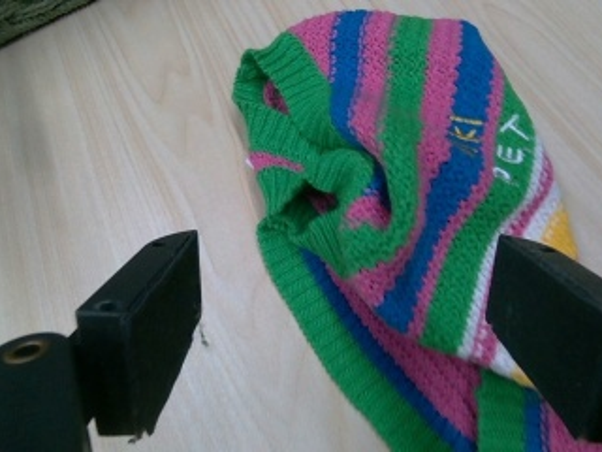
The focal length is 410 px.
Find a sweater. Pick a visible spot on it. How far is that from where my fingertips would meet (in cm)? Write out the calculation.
Where the fingertips would meet: at (336, 249), depth ≈ 11.2 cm
Sweater: at (405, 189), depth ≈ 14.0 cm
Ahead = object depth − fingertip depth = 14.0 − 11.2 = 2.8 cm
Right of the fingertips ≈ 2.6 cm
Down from the fingertips ≈ -1.9 cm
Straight-line distance = √(ahead² + right² + down²) = √(2.8² + 2.6² + (-1.9)²) = 4.3 cm
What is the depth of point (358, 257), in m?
0.137
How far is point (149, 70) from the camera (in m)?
0.247
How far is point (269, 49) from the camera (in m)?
0.205
